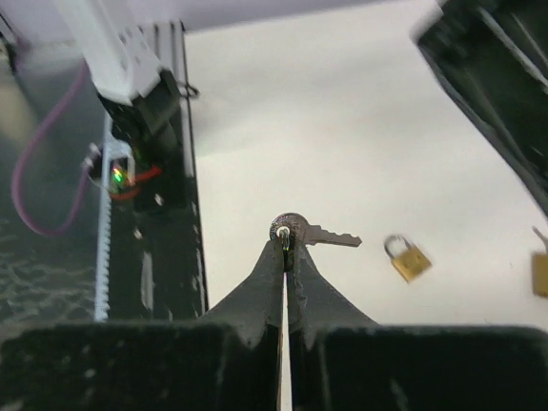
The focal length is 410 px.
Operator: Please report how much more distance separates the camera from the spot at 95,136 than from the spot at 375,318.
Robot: 17.2 cm
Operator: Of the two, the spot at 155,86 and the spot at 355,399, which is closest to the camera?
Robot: the spot at 355,399
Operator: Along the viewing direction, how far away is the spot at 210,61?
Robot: 70.9 cm
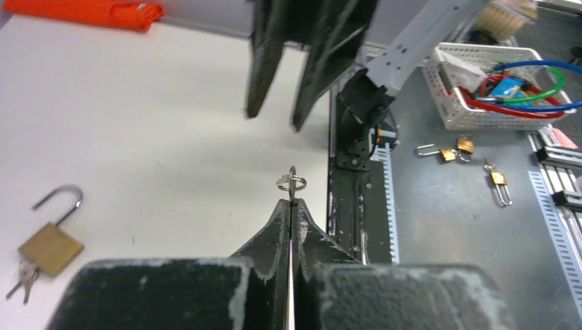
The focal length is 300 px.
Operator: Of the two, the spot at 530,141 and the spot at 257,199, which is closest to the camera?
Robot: the spot at 257,199
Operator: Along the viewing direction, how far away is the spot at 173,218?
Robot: 48.4 cm
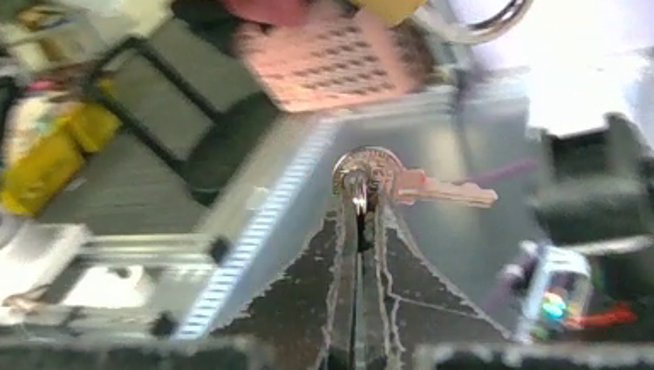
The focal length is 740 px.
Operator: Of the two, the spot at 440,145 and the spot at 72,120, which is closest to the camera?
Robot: the spot at 440,145
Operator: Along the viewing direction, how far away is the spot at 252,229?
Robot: 85.8 cm
